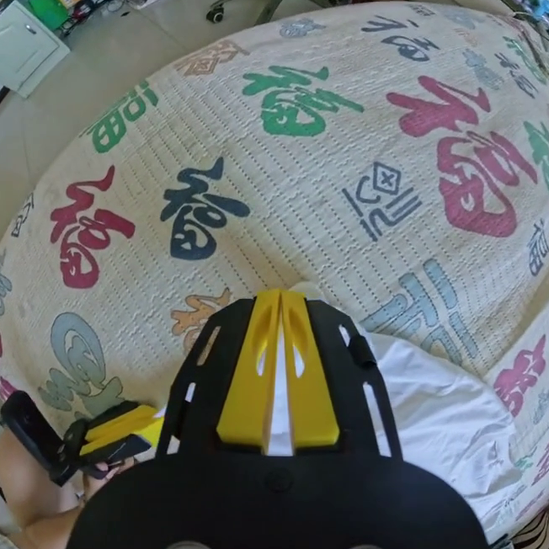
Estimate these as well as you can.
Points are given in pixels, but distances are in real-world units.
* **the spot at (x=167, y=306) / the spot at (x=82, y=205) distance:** 166 mm
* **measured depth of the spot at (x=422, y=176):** 210 mm
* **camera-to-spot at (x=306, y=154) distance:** 212 mm
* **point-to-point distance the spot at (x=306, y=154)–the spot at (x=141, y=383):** 295 mm
